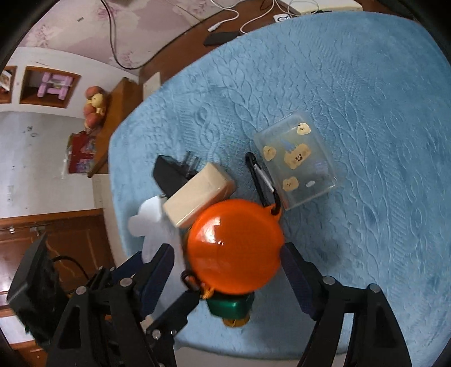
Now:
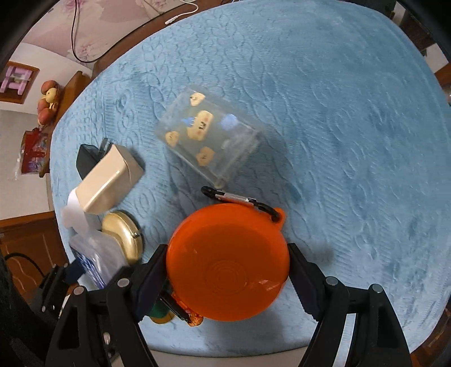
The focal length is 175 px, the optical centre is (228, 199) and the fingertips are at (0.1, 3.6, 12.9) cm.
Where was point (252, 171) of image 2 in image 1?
[339, 195]
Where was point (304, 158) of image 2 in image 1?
[379, 185]
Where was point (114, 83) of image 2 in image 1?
[187, 94]
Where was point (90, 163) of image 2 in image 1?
[174, 176]
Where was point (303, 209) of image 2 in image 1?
[375, 229]
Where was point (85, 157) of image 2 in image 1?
[167, 169]
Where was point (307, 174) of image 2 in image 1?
[381, 199]
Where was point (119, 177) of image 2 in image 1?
[217, 195]
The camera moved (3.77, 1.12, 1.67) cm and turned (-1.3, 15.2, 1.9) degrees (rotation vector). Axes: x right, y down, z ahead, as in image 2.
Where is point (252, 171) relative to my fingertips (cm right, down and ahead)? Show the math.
Same point in image 1: (339, 195)
Lens distortion: too large to triangulate
Depth by eye ~ 12.0 cm
Right of the camera = (x - centre x) * depth / focal length = (252 - 228) * 12.0 / 175 = 1.6 cm
Down from the camera = (y - centre y) * depth / focal length = (171 - 199) * 12.0 / 175 = -1.9 cm
From the fingertips = (right, down, depth) - fingertips = (1.6, -1.9, 12.0) - (0.1, 3.6, 12.9) = (1.5, -5.5, -0.9) cm
If I closed now, would that point be between the fingertips? no
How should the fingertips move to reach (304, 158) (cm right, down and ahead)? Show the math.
Same point in image 1: (379, 185)
Lens distortion: significant, but it mostly cancels in the depth
Without the rotation = (379, 185) rotated by (1.3, -15.2, -1.9) degrees = (312, 180)
Disparity in y = 180 - 158 = 22 px
Pixels from centre = 180 - 199 = -19 px
Depth = (focal length * move down - pixels from centre * move ahead) / disparity = (175 * 1.12 - (-19) * 1.67) / 22 = (196 - (-31.73)) / 22 = 227.73 / 22 = 10.4 cm
Right of the camera ~ 5.0 cm
Down from the camera ~ -2.7 cm
From the fingertips = (right, down, depth) - fingertips = (5.0, -2.7, 10.4) - (0.1, 3.6, 12.9) = (4.9, -6.3, -2.5) cm
If I closed now, would that point be between the fingertips? no
